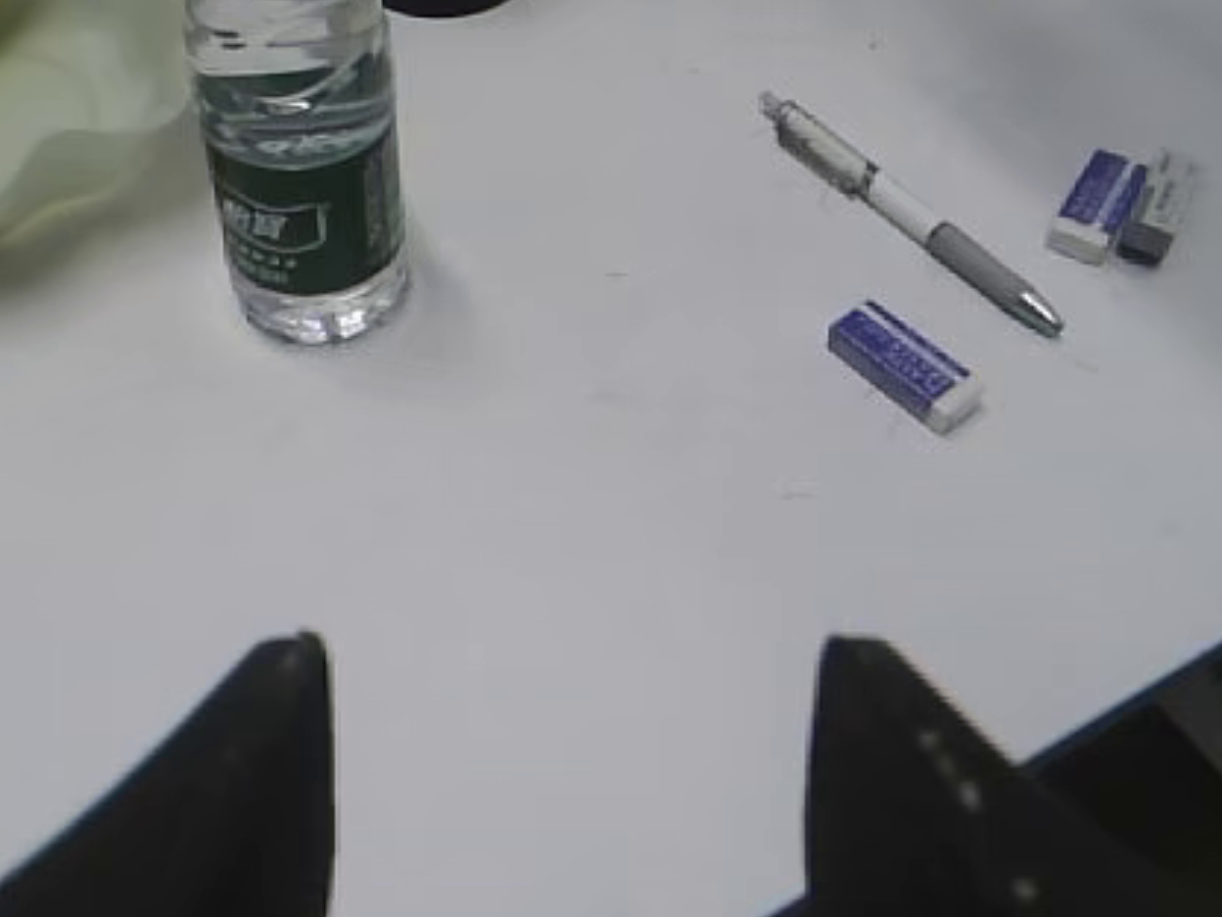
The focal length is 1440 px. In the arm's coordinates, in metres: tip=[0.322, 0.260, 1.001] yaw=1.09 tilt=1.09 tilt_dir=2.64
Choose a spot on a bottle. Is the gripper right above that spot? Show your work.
Bottle: at (289, 45)
Spot straight below the gripper: below the picture
Gap right in the picture ~ -0.067 m
Gap up in the picture ~ 0.271 m
Picture right, in the arm's axes = (cos(yaw), sin(yaw)) = (cos(1.09), sin(1.09)) = (0.462, 0.887)
Picture up, in the arm's axes = (-sin(yaw), cos(yaw)) = (-0.887, 0.462)
Move = gap right * picture right + gap up * picture up = -0.067 * (0.462, 0.887) + 0.271 * (-0.887, 0.462) = (-0.271, 0.066) m
New position = tip + move = (0.322, 0.260) + (-0.271, 0.066) = (0.051, 0.326) m
Distance to move = sqrt((-0.271)**2 + 0.066**2) = 0.279 m
Lined up (within 0.02 m)? 0.279 >= 0.02, so no
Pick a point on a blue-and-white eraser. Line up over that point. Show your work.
Blue-and-white eraser: at (870, 339)
Spot straight below the gripper: below the picture
Gap right in the picture ~ 0.113 m
Gap up in the picture ~ 0.260 m
Picture right, in the arm's axes = (cos(yaw), sin(yaw)) = (cos(1.09), sin(1.09)) = (0.462, 0.887)
Picture up, in the arm's axes = (-sin(yaw), cos(yaw)) = (-0.887, 0.462)
Move = gap right * picture right + gap up * picture up = 0.113 * (0.462, 0.887) + 0.260 * (-0.887, 0.462) = (-0.178, 0.220) m
New position = tip + move = (0.322, 0.260) + (-0.178, 0.220) = (0.144, 0.480) m
Distance to move = sqrt((-0.178)**2 + 0.220**2) = 0.283 m
Lined up to begin with (within 0.02 m)? 0.283 >= 0.02, so no
